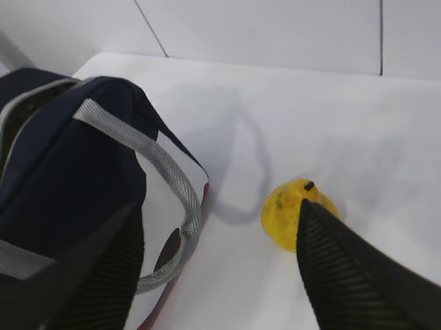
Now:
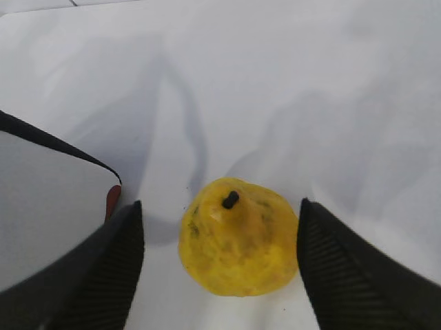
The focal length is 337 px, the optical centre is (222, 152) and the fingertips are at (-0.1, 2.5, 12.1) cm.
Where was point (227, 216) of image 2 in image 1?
[306, 195]
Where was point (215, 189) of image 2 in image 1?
[299, 180]
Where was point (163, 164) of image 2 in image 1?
[239, 175]
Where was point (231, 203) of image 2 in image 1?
[309, 188]
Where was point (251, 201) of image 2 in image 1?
[317, 191]
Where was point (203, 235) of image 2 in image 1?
[285, 208]
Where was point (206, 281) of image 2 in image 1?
[281, 236]
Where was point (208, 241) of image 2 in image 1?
[288, 211]
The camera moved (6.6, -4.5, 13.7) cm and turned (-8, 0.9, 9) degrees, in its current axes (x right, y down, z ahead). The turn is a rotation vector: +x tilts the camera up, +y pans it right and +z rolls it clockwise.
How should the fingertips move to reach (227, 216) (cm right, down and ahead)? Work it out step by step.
In image 1: (306, 195)
Lens distortion: small
Without the rotation = (306, 195) rotated by (8, -0.9, -9) degrees = (302, 135)
Parallax in y = 135 - 216 = -81 px
Pixels from centre = 135 - 152 = -17 px
Depth = (focal length · move down - pixels from centre · move ahead) / parallax = (337 · (-4.5) - (-17) · 13.7) / (-81) = (-1516.5 - (-232.9)) / (-81) = -1283.6 / (-81) = 15.8 cm
Right of the camera = (x - centre x) · depth / focal length = (227 - 222) · 15.8 / 337 = 0.2 cm
Down from the camera = (y - centre y) · depth / focal length = (216 - 152) · 15.8 / 337 = 3.0 cm
From the fingertips = (right, down, depth) - fingertips = (0.2, 3.0, 15.8) - (-0.1, 2.5, 12.1) = (0.3, 0.5, 3.7) cm
Between the fingers? no
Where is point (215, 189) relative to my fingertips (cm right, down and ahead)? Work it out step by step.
In image 1: (299, 180)
Lens distortion: small
Without the rotation = (299, 180) rotated by (8, -0.9, -9) degrees = (293, 121)
Parallax in x = 293 - 215 = 78 px
Pixels from centre = 293 - 222 = 71 px
Depth = (focal length · move right - pixels from centre · move ahead) / parallax = (337 · 6.6 - 71 · 13.7) / 78 = (2224.2 - 972.7) / 78 = 1251.5 / 78 = 16.0 cm
Right of the camera = (x - centre x) · depth / focal length = (215 - 222) · 16.0 / 337 = -0.3 cm
Down from the camera = (y - centre y) · depth / focal length = (189 - 152) · 16.0 / 337 = 1.8 cm
From the fingertips = (right, down, depth) - fingertips = (-0.3, 1.8, 16.0) - (-0.1, 2.5, 12.1) = (-0.2, -0.7, 3.9) cm
Between the fingers? no
